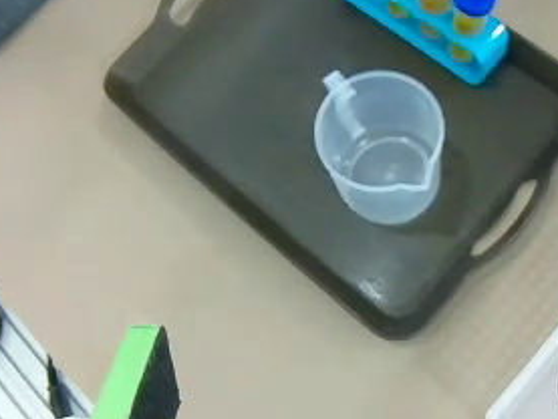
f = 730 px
**Question:** What is the distance between the camera and the spot at pixel column 488, row 156? Answer in a sentence.
**Answer:** The picture puts the spot at pixel column 488, row 156 at a depth of 0.620 m.

**Question:** What is the distance between the camera and the spot at pixel column 550, row 413? Answer in a sentence.
**Answer:** The picture puts the spot at pixel column 550, row 413 at a depth of 0.555 m.

**Question:** What is the distance between the camera and the spot at pixel column 148, row 115? Answer in a sentence.
**Answer:** The picture puts the spot at pixel column 148, row 115 at a depth of 0.696 m.

**Question:** What is the distance between the camera and the spot at pixel column 383, row 285? Answer in a sentence.
**Answer:** The picture puts the spot at pixel column 383, row 285 at a depth of 0.610 m.

**Question:** What is the distance between the camera and the spot at pixel column 494, row 75? Answer in a sentence.
**Answer:** The picture puts the spot at pixel column 494, row 75 at a depth of 0.640 m.

**Question:** What is the distance between the camera and the spot at pixel column 407, row 244? Answer in a sentence.
**Answer:** The picture puts the spot at pixel column 407, row 244 at a depth of 0.614 m.

